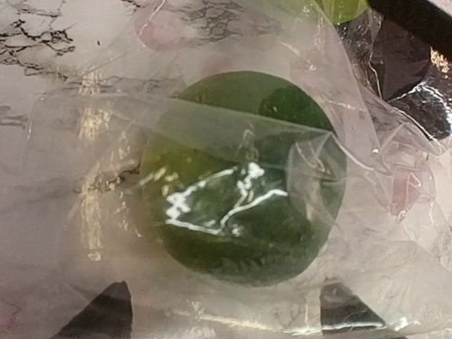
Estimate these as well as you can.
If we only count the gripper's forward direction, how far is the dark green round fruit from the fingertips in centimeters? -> 1.3
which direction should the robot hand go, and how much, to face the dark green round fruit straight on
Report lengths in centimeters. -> right by 0.1, up by 2.5
